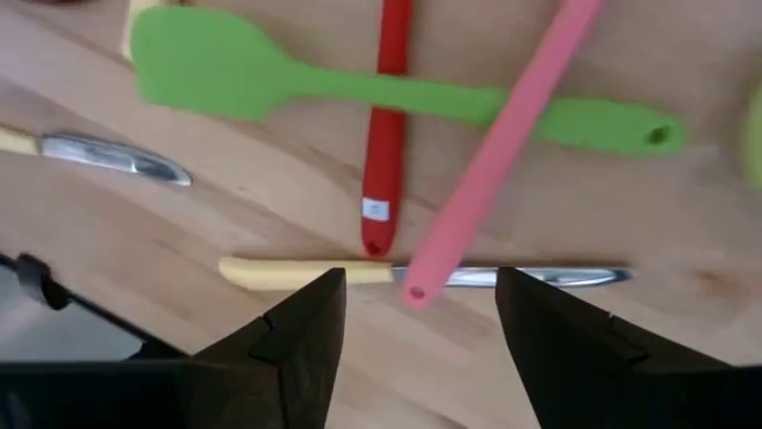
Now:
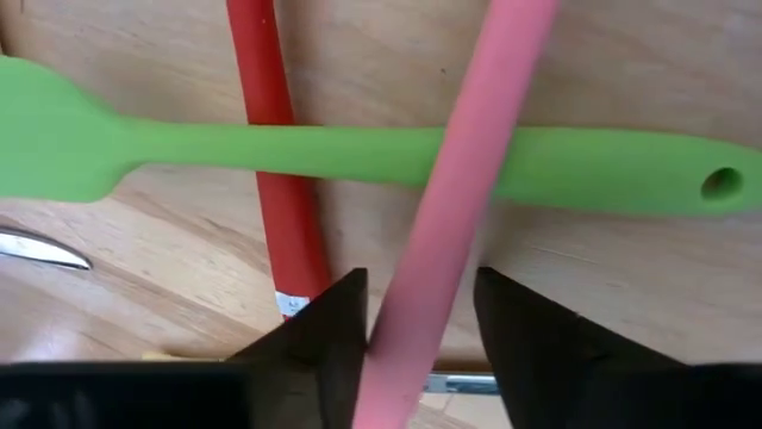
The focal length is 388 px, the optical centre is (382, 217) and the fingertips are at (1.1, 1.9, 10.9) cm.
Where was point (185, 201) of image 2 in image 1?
[296, 132]
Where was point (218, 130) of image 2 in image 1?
[357, 76]
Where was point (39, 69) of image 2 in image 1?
[238, 19]
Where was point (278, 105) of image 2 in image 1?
[399, 62]
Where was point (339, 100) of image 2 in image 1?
[439, 65]
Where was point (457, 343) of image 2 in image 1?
[483, 245]
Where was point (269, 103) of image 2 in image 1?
[395, 59]
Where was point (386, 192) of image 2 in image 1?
[455, 133]
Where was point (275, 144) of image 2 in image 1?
[399, 87]
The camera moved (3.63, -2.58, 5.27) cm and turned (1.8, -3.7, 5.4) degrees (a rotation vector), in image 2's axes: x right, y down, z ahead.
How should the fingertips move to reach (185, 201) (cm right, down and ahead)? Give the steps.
In image 1: (296, 132)
Lens distortion: small
Without the rotation = (296, 132) rotated by (-1.8, 3.7, -5.4) degrees = (315, 153)
Parallax in x = 315 - 185 = 130 px
Pixels from centre = 315 - 382 = -67 px
Depth = (focal length · move right - pixels from centre · move ahead) / parallax = (388 · 3.63 - (-67) · 5.27) / 130 = (1408.44 - (-353.09)) / 130 = 1761.53 / 130 = 13.6 cm
Right of the camera = (x - centre x) · depth / focal length = (185 - 382) · 13.6 / 388 = -6.9 cm
Down from the camera = (y - centre y) · depth / focal length = (201 - 217) · 13.6 / 388 = -0.6 cm
Offset = (right, down, depth) - fingertips = (-6.9, -0.6, 13.6) - (1.1, 1.9, 10.9) = (-8.0, -2.5, 2.7) cm
Would closing now pinch that exact spot? no
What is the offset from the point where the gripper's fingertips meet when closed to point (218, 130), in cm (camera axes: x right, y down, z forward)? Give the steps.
In image 1: (357, 76)
Lens distortion: small
Without the rotation = (357, 76) rotated by (-1.8, 3.7, -5.4) degrees = (370, 92)
Parallax in x = 370 - 218 = 152 px
Pixels from centre = 370 - 382 = -12 px
Depth = (focal length · move right - pixels from centre · move ahead) / parallax = (388 · 3.63 - (-12) · 5.27) / 152 = (1408.44 - (-63.24)) / 152 = 1471.68 / 152 = 9.7 cm
Right of the camera = (x - centre x) · depth / focal length = (218 - 382) · 9.7 / 388 = -4.1 cm
Down from the camera = (y - centre y) · depth / focal length = (130 - 217) · 9.7 / 388 = -2.2 cm
Offset = (right, down, depth) - fingertips = (-4.1, -2.2, 9.7) - (1.1, 1.9, 10.9) = (-5.2, -4.1, -1.2) cm
Would closing now pinch that exact spot? no
